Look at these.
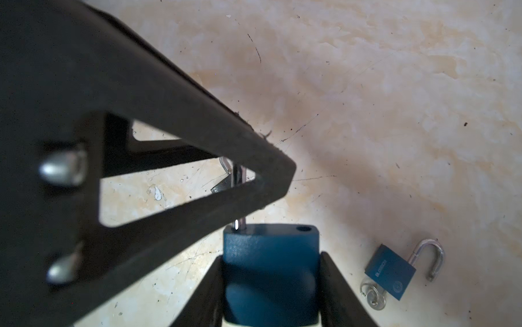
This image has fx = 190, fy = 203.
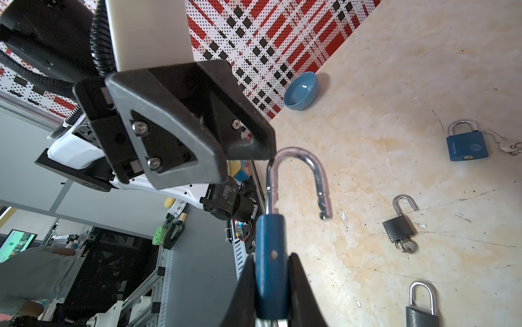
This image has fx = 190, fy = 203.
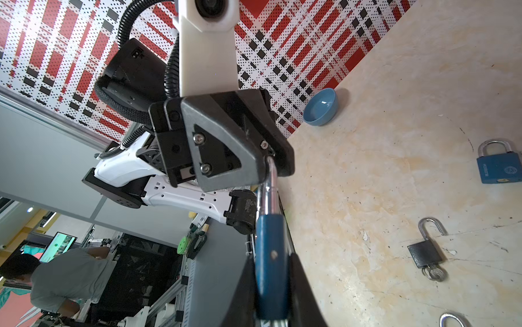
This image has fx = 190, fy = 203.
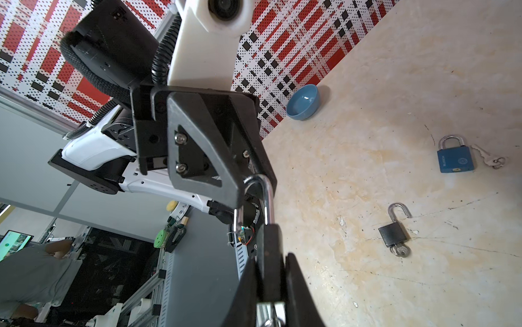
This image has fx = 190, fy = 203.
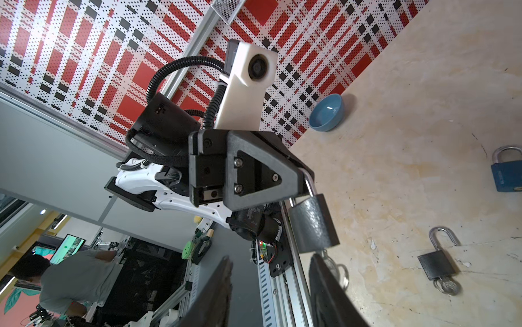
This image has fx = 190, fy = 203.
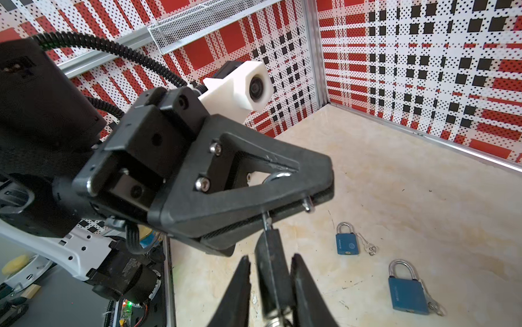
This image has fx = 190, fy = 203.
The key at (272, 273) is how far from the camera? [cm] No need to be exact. 8
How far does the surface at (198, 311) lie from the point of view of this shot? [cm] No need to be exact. 40
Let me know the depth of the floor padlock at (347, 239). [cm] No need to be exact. 38
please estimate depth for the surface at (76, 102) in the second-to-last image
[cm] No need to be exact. 61
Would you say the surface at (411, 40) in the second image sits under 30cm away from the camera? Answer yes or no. No.
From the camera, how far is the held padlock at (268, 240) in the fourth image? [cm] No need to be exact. 9
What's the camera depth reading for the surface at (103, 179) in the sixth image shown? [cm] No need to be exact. 8
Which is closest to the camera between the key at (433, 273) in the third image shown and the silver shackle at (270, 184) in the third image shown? silver shackle
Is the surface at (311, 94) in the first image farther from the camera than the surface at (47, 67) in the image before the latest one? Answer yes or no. No.
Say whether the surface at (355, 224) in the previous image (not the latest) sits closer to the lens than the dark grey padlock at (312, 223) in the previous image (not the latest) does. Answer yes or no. No.
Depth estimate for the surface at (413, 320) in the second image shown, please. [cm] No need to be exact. 23
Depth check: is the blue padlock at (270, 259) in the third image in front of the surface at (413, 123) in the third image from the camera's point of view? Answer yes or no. Yes.
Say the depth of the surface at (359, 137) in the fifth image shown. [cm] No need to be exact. 47
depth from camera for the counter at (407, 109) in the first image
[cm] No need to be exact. 23
